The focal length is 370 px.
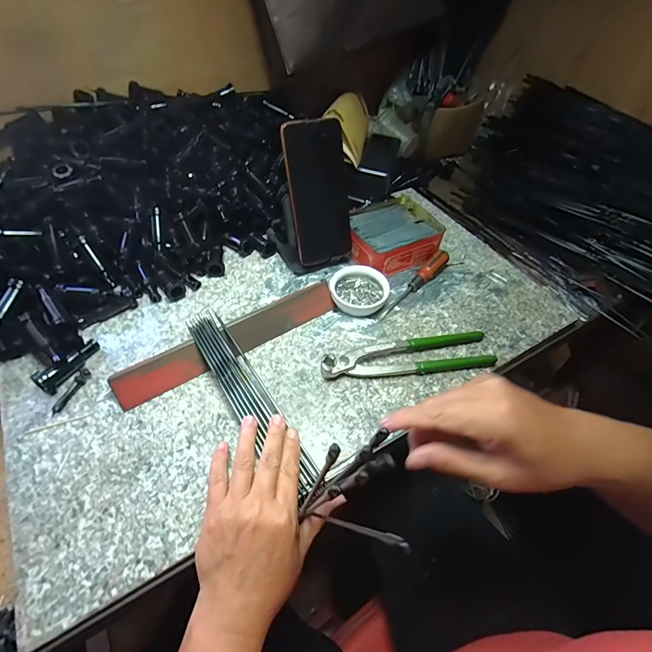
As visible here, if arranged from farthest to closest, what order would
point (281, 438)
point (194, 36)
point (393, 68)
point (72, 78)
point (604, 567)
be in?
point (393, 68), point (194, 36), point (72, 78), point (604, 567), point (281, 438)

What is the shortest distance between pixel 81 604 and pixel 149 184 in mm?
489

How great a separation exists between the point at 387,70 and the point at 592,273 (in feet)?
1.685

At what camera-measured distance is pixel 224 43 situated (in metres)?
0.592

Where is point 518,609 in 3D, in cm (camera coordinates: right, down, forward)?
(21.7, 31.9, 41.1)

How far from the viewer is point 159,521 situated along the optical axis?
0.307 m

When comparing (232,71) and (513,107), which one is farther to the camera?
(513,107)

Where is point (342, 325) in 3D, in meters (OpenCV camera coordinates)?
(0.020, -0.001, 0.454)

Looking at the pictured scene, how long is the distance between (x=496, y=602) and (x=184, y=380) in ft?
1.428

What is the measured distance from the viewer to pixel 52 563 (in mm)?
285

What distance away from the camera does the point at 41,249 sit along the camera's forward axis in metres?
0.436

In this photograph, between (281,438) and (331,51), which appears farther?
(331,51)

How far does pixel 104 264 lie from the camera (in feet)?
1.465

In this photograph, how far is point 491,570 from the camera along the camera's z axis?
0.433 meters

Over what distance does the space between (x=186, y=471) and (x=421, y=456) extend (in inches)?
8.44

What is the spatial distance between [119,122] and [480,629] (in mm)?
794

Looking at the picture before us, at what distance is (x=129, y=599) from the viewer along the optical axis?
0.276 meters

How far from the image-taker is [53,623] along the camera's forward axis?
262 mm

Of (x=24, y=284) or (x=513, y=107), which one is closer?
(x=24, y=284)

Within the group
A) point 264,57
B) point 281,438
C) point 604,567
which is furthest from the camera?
point 264,57

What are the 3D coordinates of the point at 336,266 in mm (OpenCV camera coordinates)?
(15, -84, 521)

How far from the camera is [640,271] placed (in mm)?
524

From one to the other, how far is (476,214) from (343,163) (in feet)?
0.866
